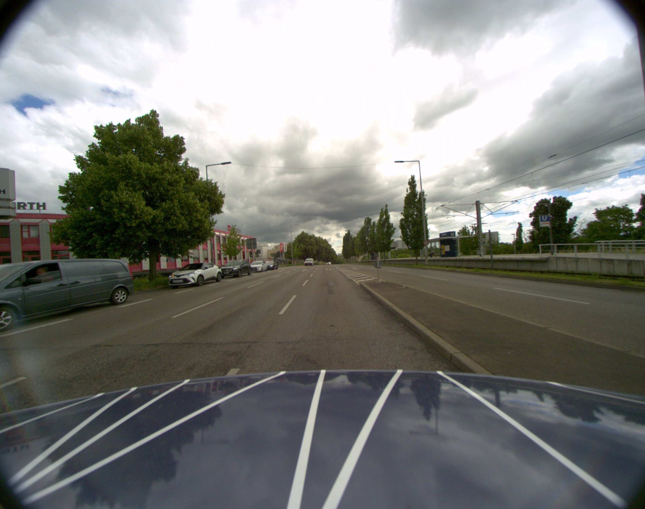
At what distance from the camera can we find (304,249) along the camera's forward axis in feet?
244

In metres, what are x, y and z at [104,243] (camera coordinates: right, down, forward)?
(-12.74, -0.79, 13.13)

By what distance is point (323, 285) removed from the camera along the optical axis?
12.8m

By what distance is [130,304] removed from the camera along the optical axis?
945 centimetres

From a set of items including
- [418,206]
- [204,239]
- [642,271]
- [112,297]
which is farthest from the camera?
[418,206]

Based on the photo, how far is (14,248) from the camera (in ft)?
79.1

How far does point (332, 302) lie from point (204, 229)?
12.8 m

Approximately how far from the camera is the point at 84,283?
7601 millimetres

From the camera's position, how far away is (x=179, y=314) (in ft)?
23.3

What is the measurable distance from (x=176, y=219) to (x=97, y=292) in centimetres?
742

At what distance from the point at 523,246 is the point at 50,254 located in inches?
3234

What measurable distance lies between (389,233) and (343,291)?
28.3m

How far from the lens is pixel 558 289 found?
9.07 metres

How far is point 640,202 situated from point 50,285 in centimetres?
5536

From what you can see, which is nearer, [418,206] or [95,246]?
[95,246]

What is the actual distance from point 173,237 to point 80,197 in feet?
16.3

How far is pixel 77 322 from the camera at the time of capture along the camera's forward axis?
260 inches

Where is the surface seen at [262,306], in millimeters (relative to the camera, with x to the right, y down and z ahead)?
(-2148, 1708, 7878)

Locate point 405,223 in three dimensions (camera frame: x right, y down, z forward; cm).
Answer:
(956, -386, 2632)

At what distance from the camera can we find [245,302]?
28.5ft

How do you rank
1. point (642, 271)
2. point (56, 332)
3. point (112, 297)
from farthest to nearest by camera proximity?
1. point (642, 271)
2. point (112, 297)
3. point (56, 332)

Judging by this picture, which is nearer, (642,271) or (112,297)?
(112,297)

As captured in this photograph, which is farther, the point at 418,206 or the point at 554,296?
the point at 418,206
